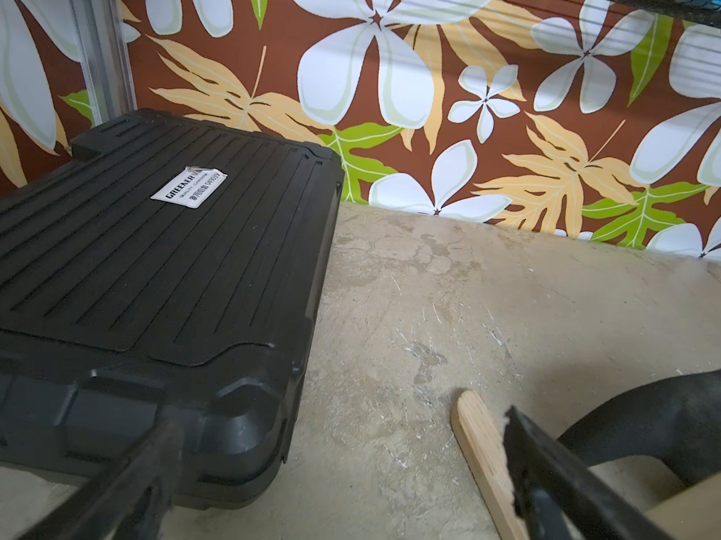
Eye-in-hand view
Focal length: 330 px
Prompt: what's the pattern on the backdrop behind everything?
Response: large flowers and leaves

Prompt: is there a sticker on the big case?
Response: yes, a white one

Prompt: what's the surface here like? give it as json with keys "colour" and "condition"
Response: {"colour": "beige", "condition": "scuffed and worn"}

Prompt: How far is the point at pixel (694, 417) from the end effector fingertips? Answer in cm. No need to be exact.
Response: 22 centimeters

